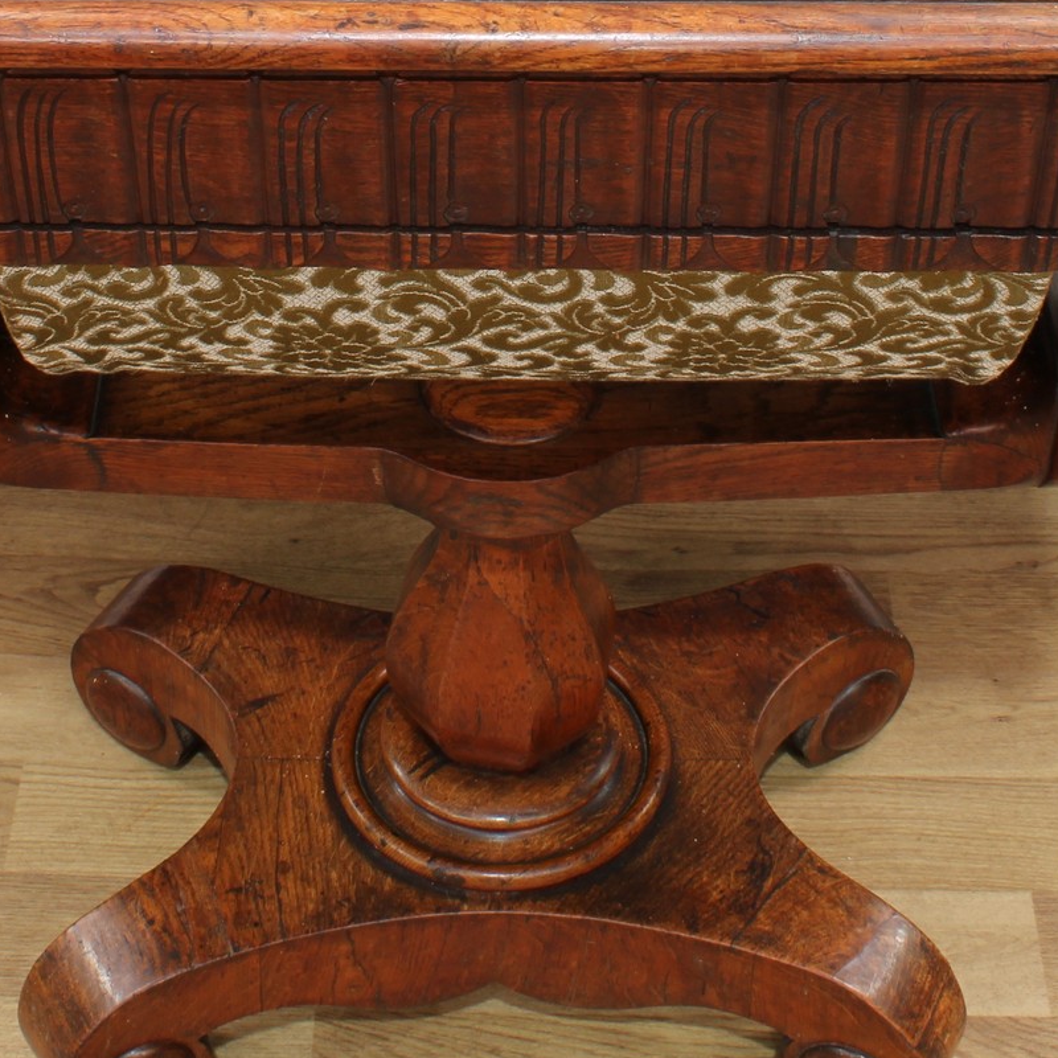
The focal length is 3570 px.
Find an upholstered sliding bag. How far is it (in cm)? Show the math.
Pixel: (524, 320)
Endpoints: (8, 320), (1032, 320)
Size in the image = 1032 - 8 = 1024 px
True size: about 38.8 cm
Distance from the camera = focal length * true size / size in the image = 3570 * 38.8 / 1024 = 135.3 cm
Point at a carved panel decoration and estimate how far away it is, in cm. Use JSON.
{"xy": [521, 172], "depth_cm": 122.5}
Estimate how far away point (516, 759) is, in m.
1.595
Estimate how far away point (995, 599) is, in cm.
184.7
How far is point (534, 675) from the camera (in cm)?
155.7
